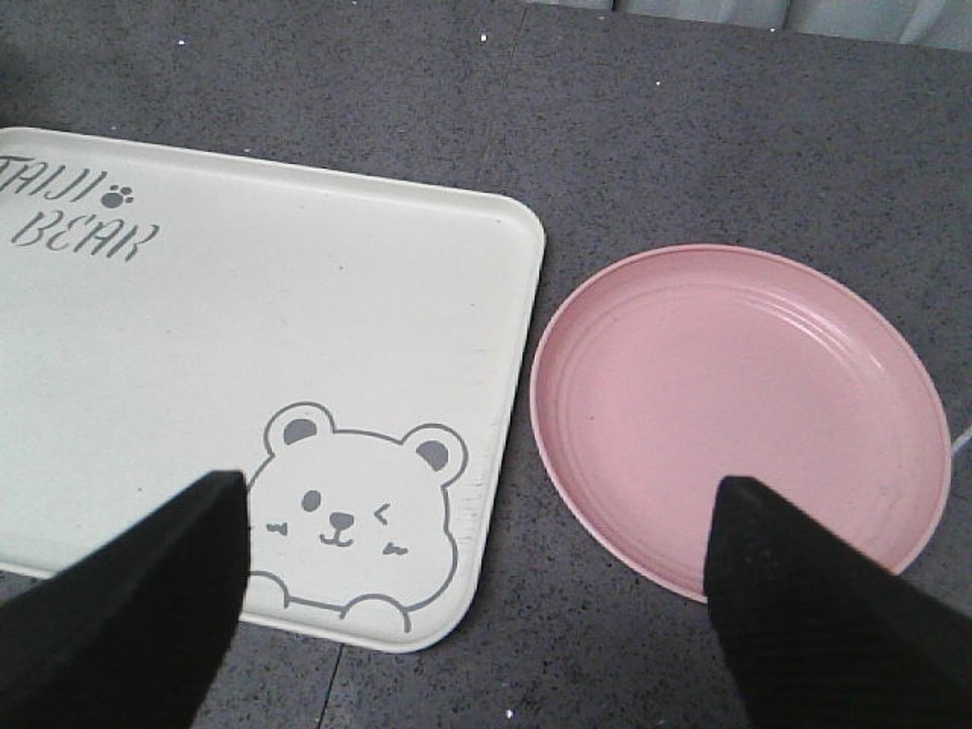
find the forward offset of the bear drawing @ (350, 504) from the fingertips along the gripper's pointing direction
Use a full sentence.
In the gripper's forward direction, the gap from the tips to the bear drawing @ (350, 504) measures 8.3 inches.
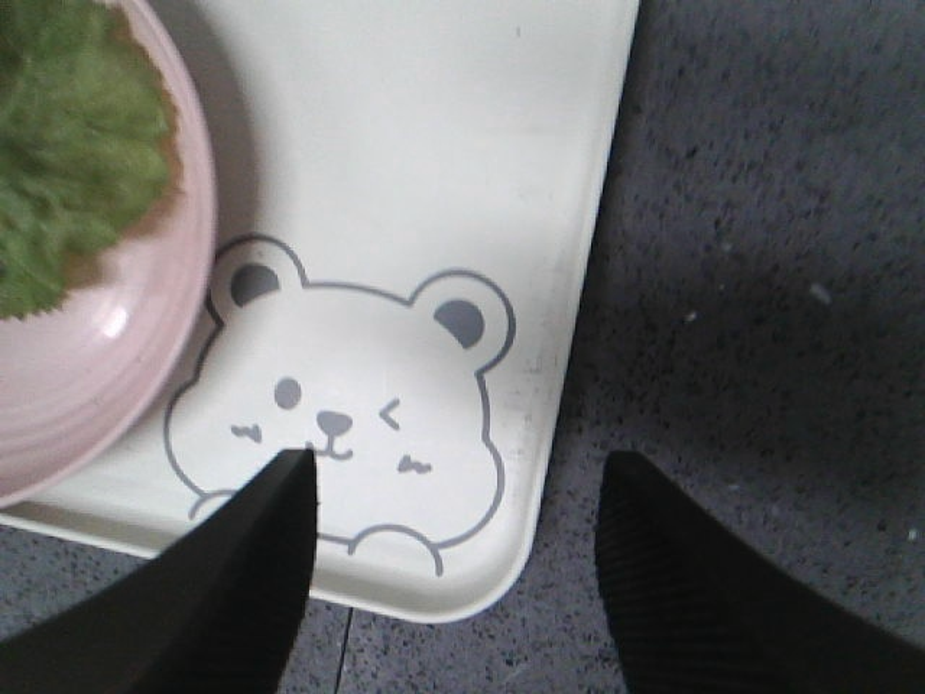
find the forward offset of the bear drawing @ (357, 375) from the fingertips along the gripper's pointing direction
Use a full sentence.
In the gripper's forward direction, the gap from the tips to the bear drawing @ (357, 375) measures 4.4 inches.
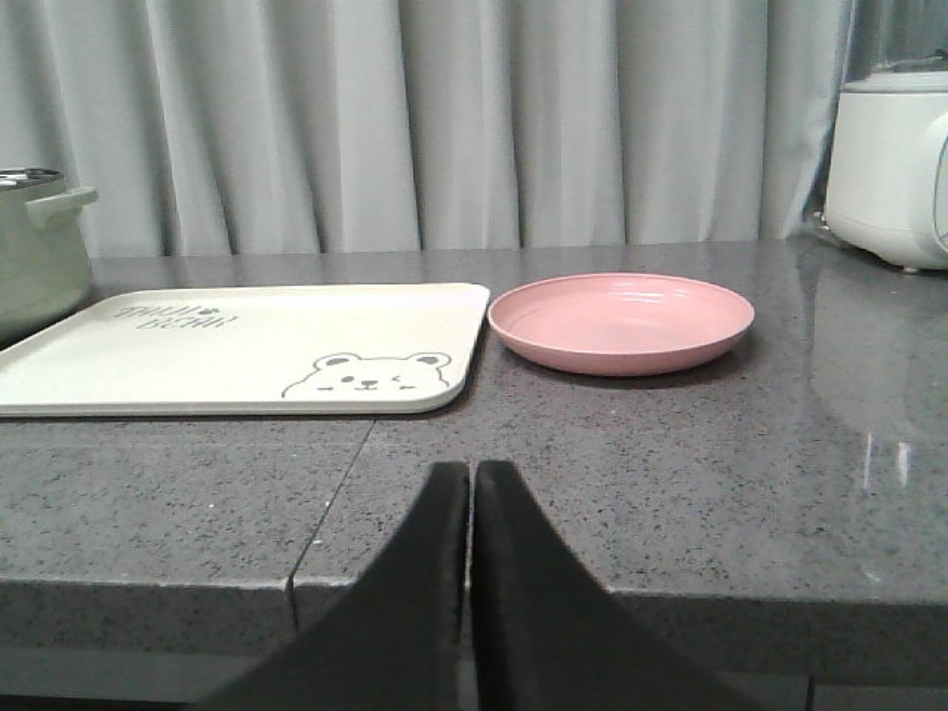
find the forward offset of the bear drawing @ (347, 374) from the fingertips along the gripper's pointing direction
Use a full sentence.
In the gripper's forward direction, the gap from the tips to the bear drawing @ (347, 374) measures 15.2 inches.
